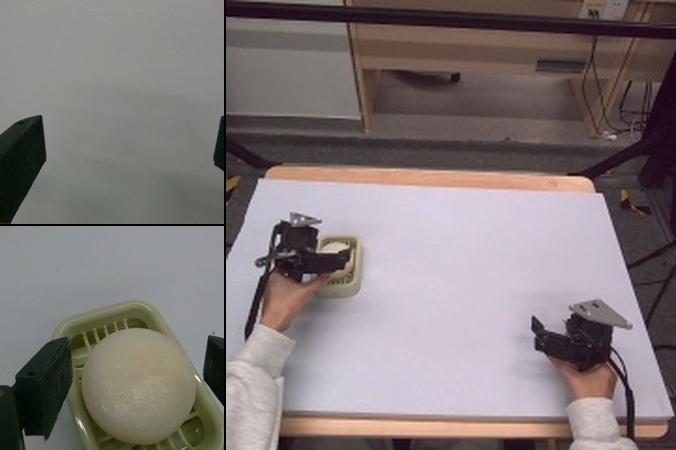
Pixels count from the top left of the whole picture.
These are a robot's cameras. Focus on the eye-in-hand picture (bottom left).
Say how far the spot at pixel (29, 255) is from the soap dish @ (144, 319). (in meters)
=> The distance of the spot at pixel (29, 255) from the soap dish @ (144, 319) is about 0.156 m.
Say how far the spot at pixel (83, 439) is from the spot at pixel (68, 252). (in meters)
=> The distance of the spot at pixel (83, 439) from the spot at pixel (68, 252) is about 0.199 m.
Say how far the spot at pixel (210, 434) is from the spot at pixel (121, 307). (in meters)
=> The distance of the spot at pixel (210, 434) from the spot at pixel (121, 307) is about 0.105 m.
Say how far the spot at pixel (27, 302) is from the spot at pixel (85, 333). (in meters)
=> The distance of the spot at pixel (27, 302) from the spot at pixel (85, 333) is about 0.079 m.
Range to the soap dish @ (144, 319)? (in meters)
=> The estimated depth of the soap dish @ (144, 319) from the camera is 0.163 m.
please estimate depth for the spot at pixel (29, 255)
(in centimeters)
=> In camera coordinates, the spot at pixel (29, 255) has a depth of 22.9 cm.
